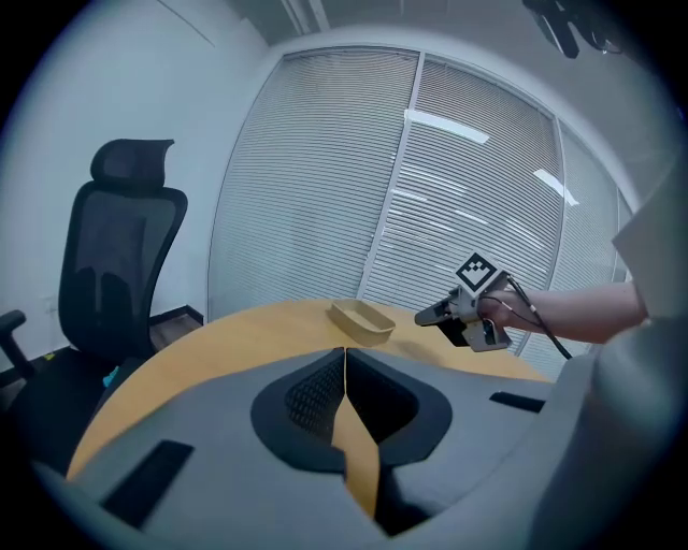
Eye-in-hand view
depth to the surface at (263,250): 90.2cm.
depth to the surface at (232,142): 82.7cm.
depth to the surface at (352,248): 80.6cm.
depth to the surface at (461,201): 67.0cm.
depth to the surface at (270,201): 85.4cm.
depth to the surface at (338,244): 81.7cm.
